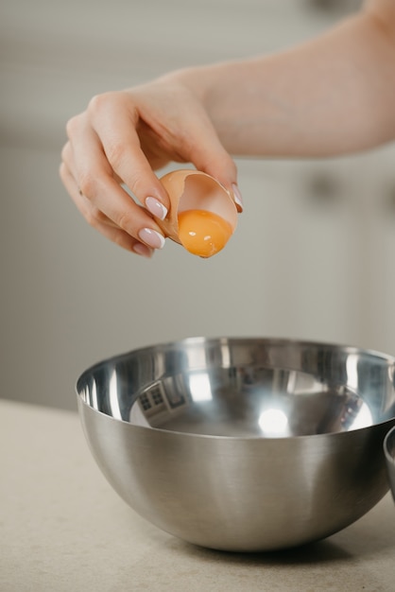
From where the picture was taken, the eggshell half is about 80.5 centimetres away.
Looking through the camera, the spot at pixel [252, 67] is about 101.8 centimetres away.
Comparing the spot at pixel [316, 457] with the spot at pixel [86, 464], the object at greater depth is the spot at pixel [86, 464].
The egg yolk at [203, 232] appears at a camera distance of 78.8 centimetres.
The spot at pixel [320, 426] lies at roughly 81.0 centimetres from the camera.
